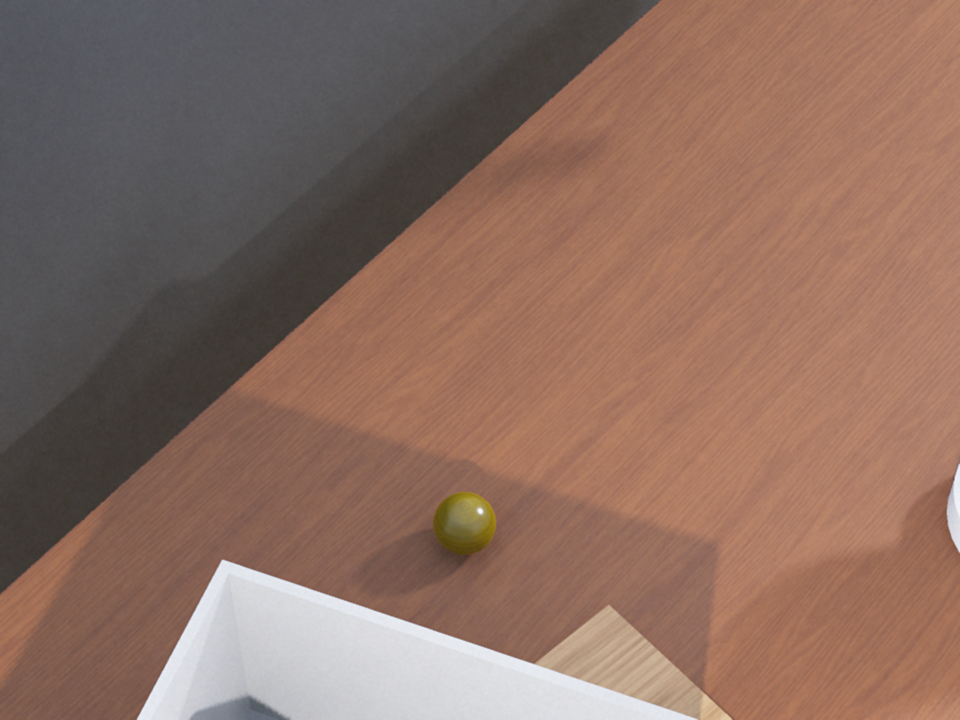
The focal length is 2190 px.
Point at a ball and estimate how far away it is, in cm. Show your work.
Location: (464, 523)
Edge pixels: (433, 523), (495, 523)
Size in pixels = 495 - 433 = 62 px
Actual size ≈ 4.2 cm
Depth = focal length · actual size / size in pixels = 2190 · 4.2 / 62 = 148.4 cm
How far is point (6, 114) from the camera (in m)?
1.517
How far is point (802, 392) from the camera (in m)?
1.588
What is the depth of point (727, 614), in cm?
147.5
